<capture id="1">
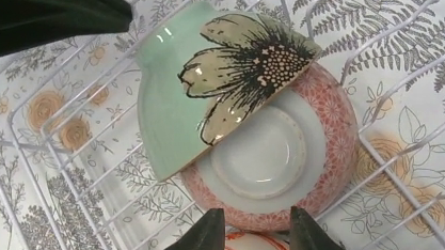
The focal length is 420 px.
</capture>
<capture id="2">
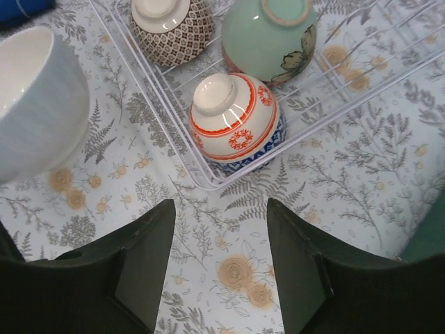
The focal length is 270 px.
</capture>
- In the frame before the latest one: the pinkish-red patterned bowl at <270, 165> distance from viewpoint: 0.209 m
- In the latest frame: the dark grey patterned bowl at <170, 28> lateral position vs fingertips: 0.063 m left
